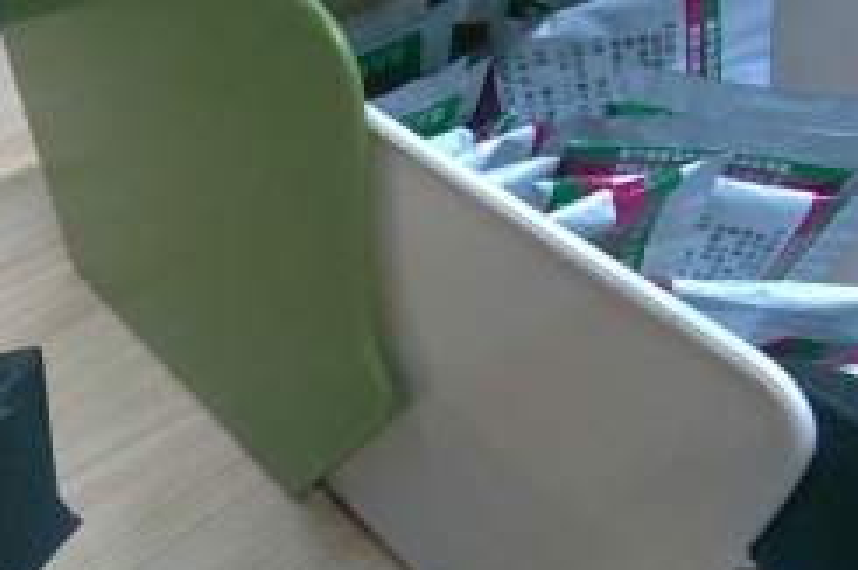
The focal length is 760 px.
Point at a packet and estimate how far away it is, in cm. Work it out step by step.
Pixel: (684, 22)
Endpoints: (496, 68), (771, 16)
Apparent size = sqrt((771 - 496)**2 + (68 - 16)**2) = 280 px
Actual size ~ 6.3 cm
Depth = focal length * actual size / apparent size = 760 * 6.3 / 280 = 17.1 cm
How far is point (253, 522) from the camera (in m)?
0.192
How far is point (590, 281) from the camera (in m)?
0.081
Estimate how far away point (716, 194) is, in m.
0.157
